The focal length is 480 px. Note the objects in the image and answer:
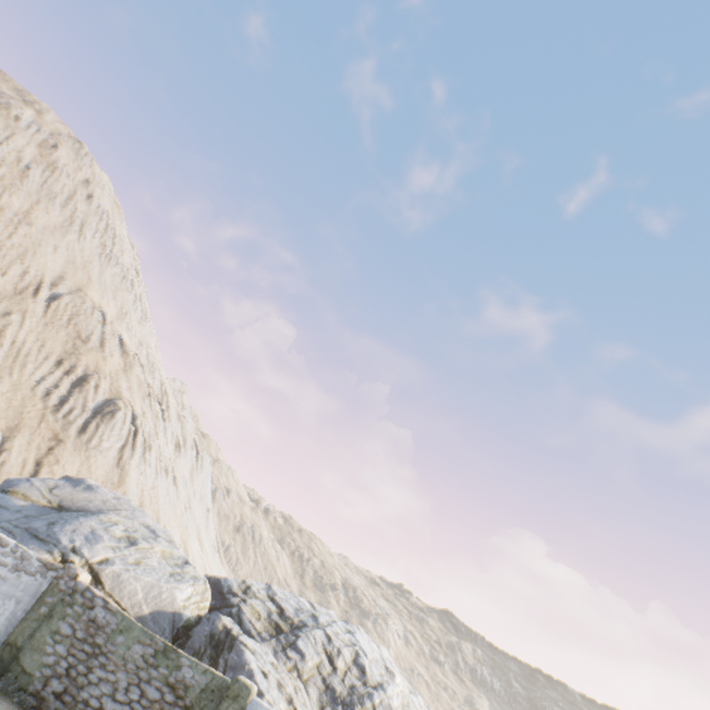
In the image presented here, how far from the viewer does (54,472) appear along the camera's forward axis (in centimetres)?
3515

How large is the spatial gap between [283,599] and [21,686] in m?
13.7

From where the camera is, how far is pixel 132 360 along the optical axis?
58.3 meters

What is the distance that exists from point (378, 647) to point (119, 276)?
2584 inches

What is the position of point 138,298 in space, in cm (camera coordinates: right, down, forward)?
(-3533, -896, 7856)

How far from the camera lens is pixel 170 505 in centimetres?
5190

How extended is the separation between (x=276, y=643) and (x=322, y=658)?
2.51 metres

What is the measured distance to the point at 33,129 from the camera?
214 ft

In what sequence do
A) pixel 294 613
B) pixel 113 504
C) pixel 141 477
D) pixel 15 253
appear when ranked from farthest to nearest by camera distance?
pixel 15 253, pixel 141 477, pixel 294 613, pixel 113 504

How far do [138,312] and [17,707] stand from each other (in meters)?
71.9

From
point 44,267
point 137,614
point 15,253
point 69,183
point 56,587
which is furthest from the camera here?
point 69,183

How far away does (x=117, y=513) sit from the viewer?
2156cm

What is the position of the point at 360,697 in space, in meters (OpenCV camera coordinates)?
(0.20, 14.34, 19.56)

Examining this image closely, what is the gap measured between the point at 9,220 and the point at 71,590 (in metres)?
51.0

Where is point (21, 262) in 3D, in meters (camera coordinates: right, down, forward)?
(-34.06, -9.28, 49.36)

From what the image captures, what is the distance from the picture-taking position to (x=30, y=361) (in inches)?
1633

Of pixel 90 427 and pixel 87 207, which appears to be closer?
pixel 90 427

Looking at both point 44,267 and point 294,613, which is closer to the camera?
point 294,613

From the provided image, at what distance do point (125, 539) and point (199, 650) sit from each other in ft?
17.7

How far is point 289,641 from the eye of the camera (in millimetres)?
20595

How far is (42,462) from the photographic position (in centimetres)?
3481

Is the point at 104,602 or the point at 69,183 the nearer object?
the point at 104,602

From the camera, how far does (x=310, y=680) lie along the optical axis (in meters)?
19.2
